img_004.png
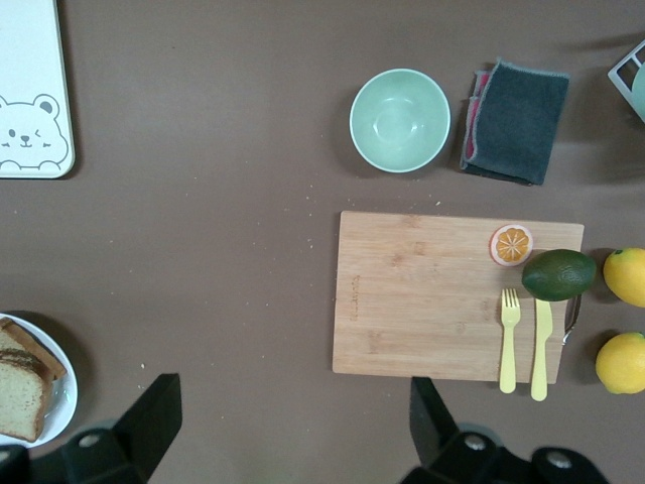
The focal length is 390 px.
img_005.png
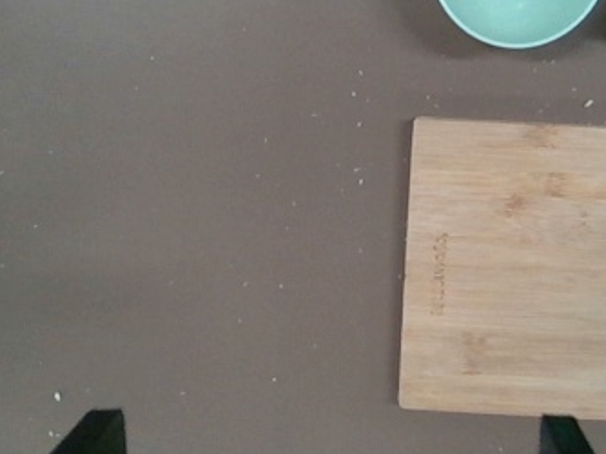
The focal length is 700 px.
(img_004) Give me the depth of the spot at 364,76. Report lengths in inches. 20 inches
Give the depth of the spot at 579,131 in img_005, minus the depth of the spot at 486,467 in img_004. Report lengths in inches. 16 inches
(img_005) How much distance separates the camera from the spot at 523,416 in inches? 23 inches
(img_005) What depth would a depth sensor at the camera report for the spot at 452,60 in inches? 20 inches
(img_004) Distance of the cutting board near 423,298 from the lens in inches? 21 inches
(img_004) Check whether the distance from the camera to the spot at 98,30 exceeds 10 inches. Yes
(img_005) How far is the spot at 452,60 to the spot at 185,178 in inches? 9 inches
